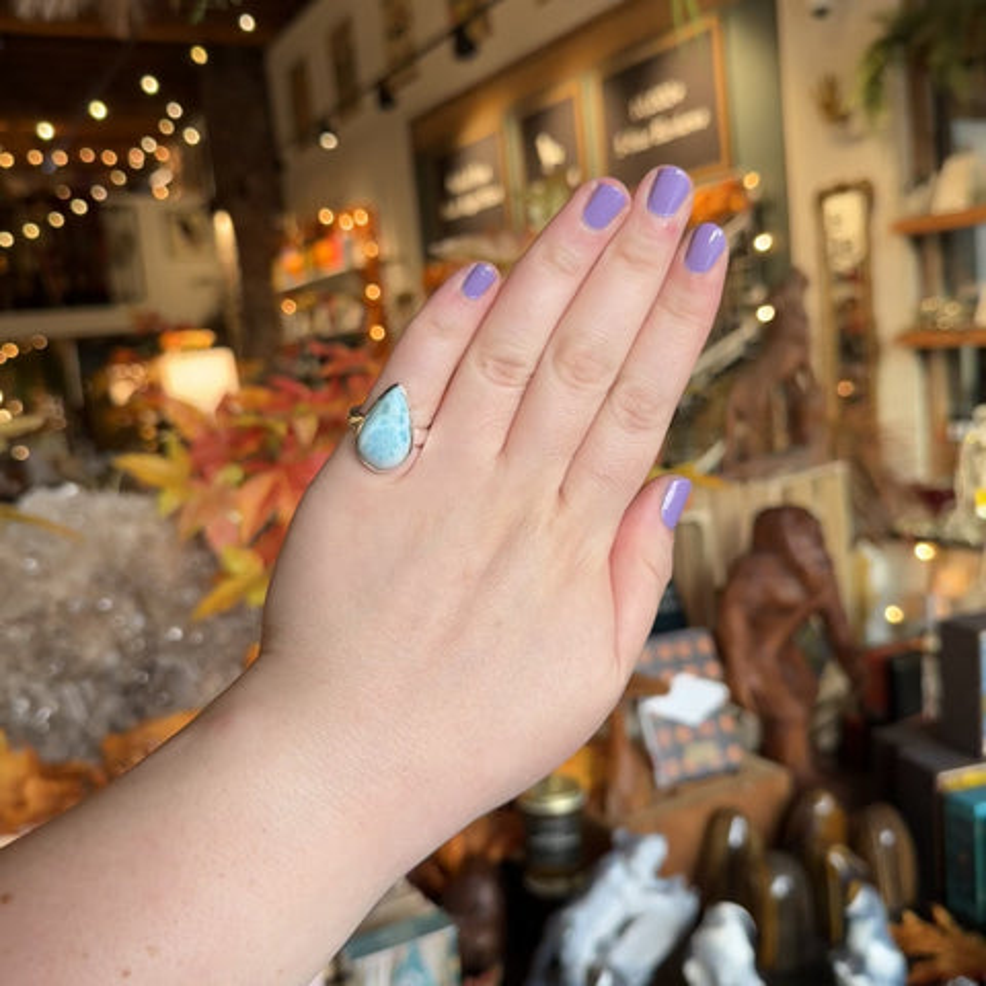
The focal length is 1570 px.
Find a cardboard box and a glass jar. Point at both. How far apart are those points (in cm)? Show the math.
Cardboard box: pixel (709, 798), depth: about 126.7 cm
Glass jar: pixel (553, 835), depth: about 118.8 cm
Offset in the image plane: about 13.0 cm
Depth offset = 126.7 - 118.8 = 7.9 cm
Distance = sqrt(offset in the image plane^2 + depth offset^2) = sqrt(13.0^2 + 7.9^2) = 15.2 cm
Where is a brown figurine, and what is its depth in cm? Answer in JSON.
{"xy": [775, 627], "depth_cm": 135.2}
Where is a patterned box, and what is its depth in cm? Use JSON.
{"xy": [683, 738], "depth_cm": 128.8}
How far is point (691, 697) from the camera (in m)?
1.290
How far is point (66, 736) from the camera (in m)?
1.113
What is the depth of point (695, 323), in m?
0.824
